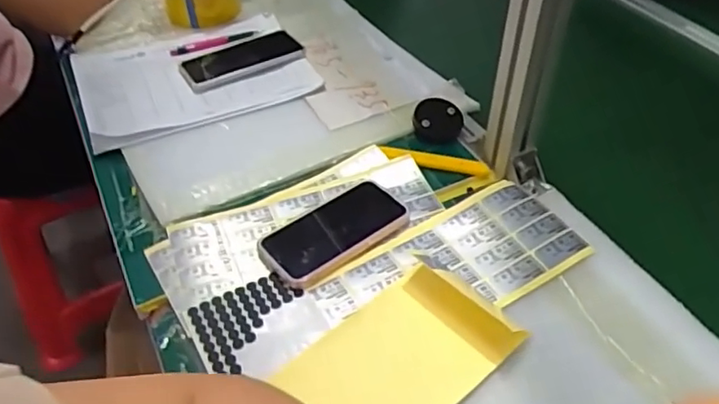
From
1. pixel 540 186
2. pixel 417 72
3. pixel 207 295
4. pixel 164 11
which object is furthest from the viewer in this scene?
pixel 164 11

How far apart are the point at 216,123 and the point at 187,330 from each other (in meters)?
0.294

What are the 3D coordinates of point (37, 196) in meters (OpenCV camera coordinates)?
(-0.587, -0.010, 1.102)

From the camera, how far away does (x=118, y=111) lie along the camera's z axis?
763 millimetres

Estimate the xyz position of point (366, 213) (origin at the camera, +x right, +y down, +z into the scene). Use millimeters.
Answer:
(7, 12, 621)

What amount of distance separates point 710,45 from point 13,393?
1.003 m

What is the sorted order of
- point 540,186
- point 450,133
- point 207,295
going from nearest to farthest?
point 207,295 < point 540,186 < point 450,133

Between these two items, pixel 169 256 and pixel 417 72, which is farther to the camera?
pixel 417 72

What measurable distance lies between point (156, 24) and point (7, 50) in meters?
0.273

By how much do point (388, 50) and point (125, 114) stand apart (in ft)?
1.221

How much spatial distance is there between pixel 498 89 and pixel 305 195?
9.15 inches

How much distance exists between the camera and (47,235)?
5.141 ft

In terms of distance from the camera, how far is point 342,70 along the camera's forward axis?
2.681 ft

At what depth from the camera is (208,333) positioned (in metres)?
0.535

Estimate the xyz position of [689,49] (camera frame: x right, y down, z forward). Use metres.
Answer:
(0.510, -0.237, 0.937)

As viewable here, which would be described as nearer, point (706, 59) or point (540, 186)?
point (540, 186)

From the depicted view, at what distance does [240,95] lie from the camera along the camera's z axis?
0.784 m

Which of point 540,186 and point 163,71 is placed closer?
point 540,186

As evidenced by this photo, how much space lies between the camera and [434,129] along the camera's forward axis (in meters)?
0.721

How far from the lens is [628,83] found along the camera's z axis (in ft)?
3.291

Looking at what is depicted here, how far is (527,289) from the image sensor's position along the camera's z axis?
0.559 meters

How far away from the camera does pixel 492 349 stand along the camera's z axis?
506 mm

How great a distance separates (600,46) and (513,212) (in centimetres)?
48.4
